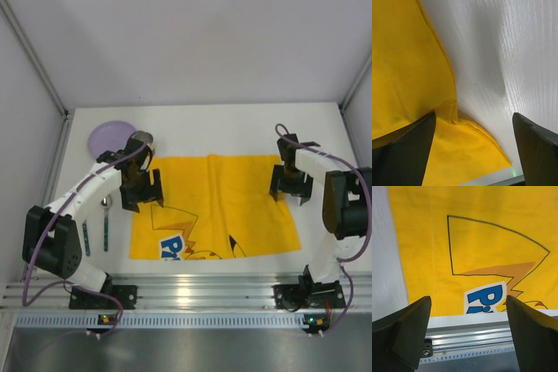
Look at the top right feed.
is the cloth at (x=392, y=77) more right than the gripper fingers No.
Give me the depth of the cloth at (x=392, y=77). In centimetres, please. 11.2
